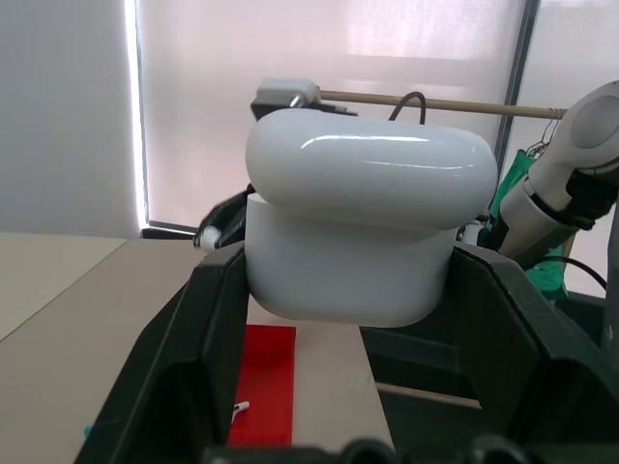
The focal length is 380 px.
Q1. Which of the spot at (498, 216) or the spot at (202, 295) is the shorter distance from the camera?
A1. spot at (202, 295)

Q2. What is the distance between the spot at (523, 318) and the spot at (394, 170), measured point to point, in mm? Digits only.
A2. 35

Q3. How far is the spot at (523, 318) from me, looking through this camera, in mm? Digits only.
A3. 64

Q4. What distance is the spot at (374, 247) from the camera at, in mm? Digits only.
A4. 87

